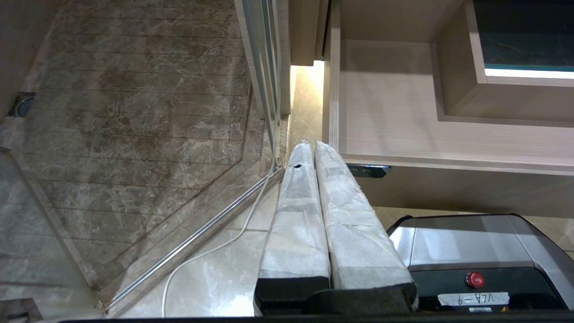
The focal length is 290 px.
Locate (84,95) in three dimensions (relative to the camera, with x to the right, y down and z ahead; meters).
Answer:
(-0.582, -0.201, 0.836)

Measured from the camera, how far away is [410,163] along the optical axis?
1.190 feet

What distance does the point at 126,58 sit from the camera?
2.910 feet

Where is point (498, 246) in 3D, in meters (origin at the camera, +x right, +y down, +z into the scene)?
(0.371, 0.143, 0.505)

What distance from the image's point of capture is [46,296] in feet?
2.124

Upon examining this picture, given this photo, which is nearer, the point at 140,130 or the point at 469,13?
the point at 469,13

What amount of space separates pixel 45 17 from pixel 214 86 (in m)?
0.603

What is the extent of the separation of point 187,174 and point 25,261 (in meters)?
0.412

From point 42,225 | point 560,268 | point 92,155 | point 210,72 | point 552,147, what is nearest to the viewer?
point 560,268

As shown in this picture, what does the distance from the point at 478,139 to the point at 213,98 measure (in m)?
0.665

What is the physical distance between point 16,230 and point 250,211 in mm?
561

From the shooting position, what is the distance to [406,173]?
1.270 ft

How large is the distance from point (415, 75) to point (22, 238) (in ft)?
3.221

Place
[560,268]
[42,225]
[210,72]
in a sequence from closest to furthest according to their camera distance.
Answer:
[560,268] → [42,225] → [210,72]

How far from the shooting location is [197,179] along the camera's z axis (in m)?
0.749

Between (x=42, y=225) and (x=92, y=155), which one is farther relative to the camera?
(x=92, y=155)

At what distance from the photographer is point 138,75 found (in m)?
0.864

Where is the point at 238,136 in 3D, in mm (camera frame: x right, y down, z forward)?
(-130, -80, 798)

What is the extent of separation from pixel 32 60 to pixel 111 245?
0.650 m

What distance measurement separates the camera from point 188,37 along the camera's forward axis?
0.914 meters

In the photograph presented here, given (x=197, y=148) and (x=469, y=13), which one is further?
(x=197, y=148)

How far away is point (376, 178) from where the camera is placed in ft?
1.310

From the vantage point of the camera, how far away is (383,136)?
22.83 inches
